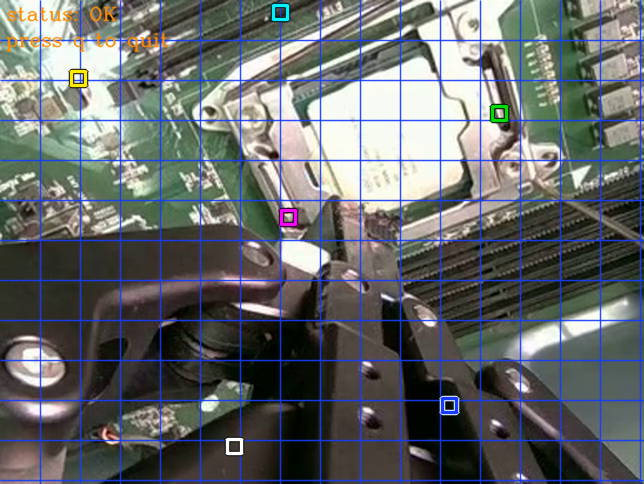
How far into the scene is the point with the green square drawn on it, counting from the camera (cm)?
20.3
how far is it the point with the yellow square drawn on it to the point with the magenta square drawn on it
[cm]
7.7
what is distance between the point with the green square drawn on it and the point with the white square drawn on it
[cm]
15.5
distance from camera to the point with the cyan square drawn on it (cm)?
18.9
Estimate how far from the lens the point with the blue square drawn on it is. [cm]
9.9
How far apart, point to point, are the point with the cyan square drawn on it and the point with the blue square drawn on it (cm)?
13.1
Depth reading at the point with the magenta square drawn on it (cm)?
21.5
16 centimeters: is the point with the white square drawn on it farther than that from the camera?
Nope.
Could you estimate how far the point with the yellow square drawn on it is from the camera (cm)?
19.8
